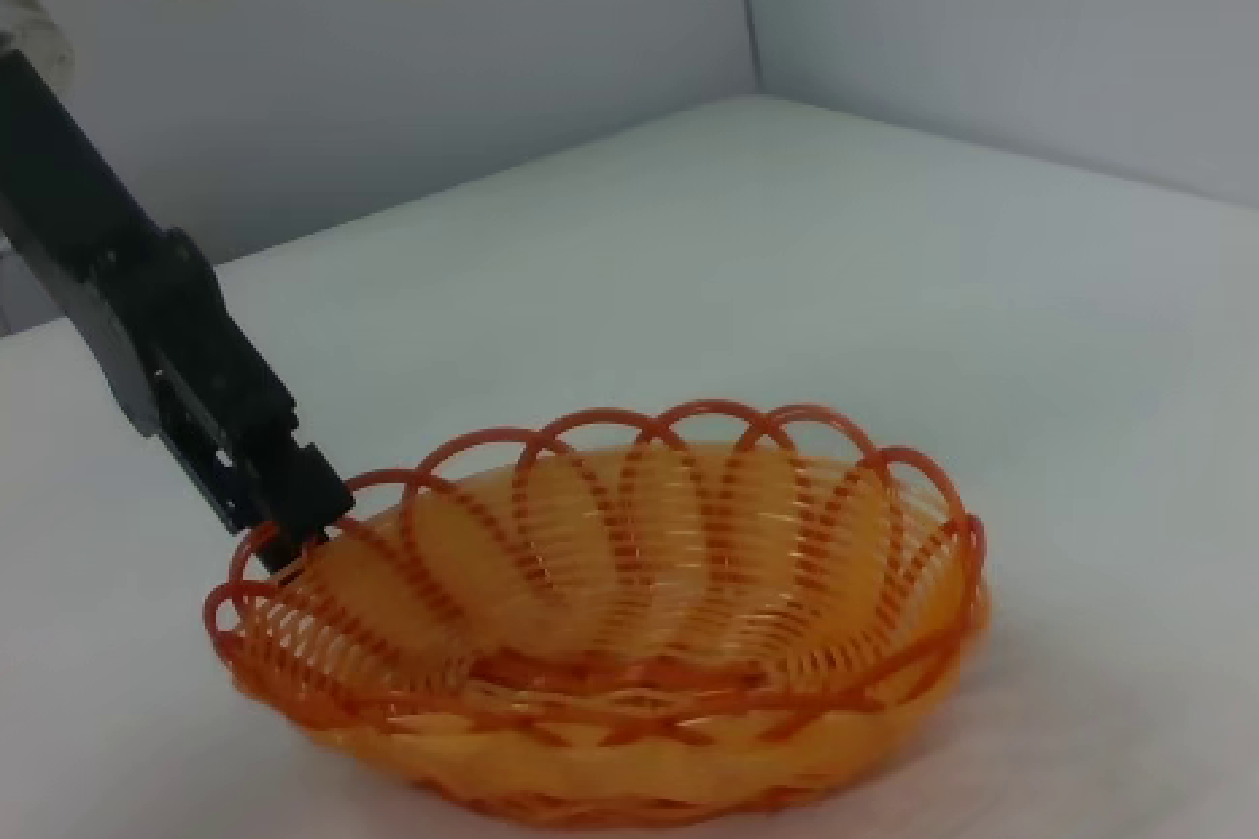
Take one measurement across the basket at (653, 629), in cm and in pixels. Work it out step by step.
Real size: about 13.3 cm
Opposite edges: (216, 649), (985, 590)
Size in the image = sqrt((985 - 216)^2 + (649 - 590)^2) = 771 px
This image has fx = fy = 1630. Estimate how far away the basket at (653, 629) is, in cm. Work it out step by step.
Depth = focal length * real size / size in the image = 1630 * 13.3 / 771 = 28.1 cm
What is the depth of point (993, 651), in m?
0.30
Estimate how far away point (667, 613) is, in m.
0.31
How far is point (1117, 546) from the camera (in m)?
0.33
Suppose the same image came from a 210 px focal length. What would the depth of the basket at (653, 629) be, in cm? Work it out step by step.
Depth = focal length * real size / size in the image = 210 * 13.3 / 771 = 3.6 cm
